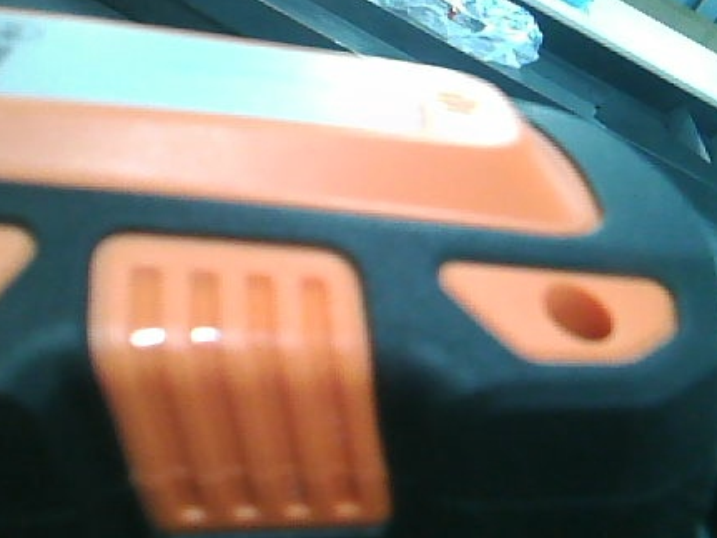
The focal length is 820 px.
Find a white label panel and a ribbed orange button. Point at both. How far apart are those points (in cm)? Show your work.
White label panel: at (170, 85), depth ≈ 8.1 cm
Ribbed orange button: at (243, 387), depth ≈ 6.0 cm
Offset across the image ≈ 2.7 cm
Depth offset = 8.1 - 6.0 = 2.1 cm
Total distance = √(offset across the image² + depth offset²) = √(2.7² + 2.1²) = 3.4 cm
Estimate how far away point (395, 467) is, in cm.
6.2
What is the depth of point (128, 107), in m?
0.075
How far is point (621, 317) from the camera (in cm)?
6.5
